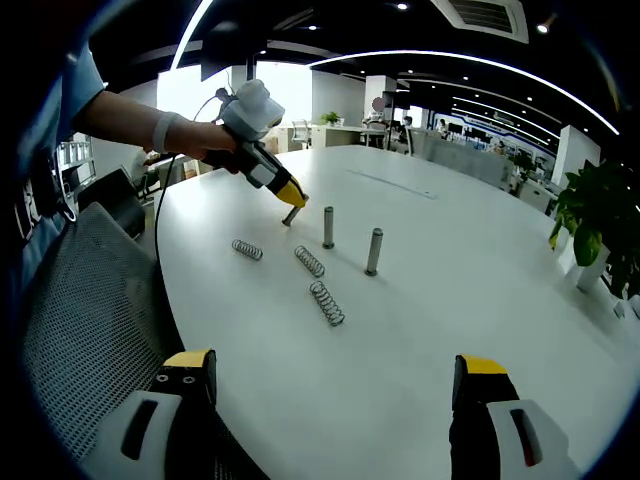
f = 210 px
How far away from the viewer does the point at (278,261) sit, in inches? 10.6 inches
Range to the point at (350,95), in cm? 418.0 centimeters
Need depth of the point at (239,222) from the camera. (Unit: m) 0.356 meters
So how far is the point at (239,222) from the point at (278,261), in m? 0.145 meters
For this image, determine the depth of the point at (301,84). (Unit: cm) 352.6 centimeters
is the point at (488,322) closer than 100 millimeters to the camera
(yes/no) no
